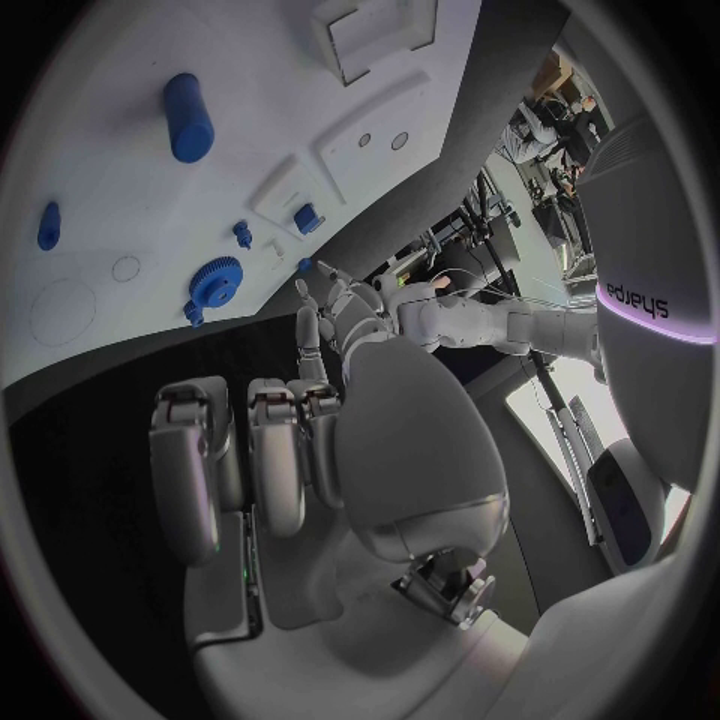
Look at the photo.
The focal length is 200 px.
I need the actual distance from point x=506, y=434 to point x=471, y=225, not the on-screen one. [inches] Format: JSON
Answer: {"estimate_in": 81.7}
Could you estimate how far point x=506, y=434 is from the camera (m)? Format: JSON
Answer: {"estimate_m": 1.880}
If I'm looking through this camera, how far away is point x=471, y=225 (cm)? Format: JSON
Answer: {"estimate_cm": 69.4}
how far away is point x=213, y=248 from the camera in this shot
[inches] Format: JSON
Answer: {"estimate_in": 5.7}
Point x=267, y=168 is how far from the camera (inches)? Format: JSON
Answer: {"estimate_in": 4.7}
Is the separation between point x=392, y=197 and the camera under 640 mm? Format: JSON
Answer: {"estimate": true}
